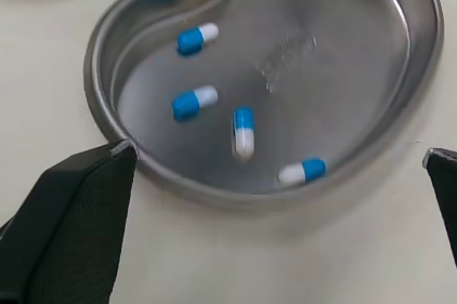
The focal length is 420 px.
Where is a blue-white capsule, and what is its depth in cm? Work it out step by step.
Position in the image: (192, 39)
Edge pixels: (177, 47), (217, 31)
Size in pixels = √((217 − 177)² + (47 − 31)²) = 43 px
Actual size ≈ 2.0 cm
Depth = focal length × actual size / size in pixels = 420 × 2.0 / 43 = 19.5 cm
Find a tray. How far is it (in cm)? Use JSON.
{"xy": [324, 9], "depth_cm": 21.4}
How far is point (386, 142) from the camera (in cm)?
16.5
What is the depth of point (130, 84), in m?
0.176
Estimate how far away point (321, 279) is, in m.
0.158
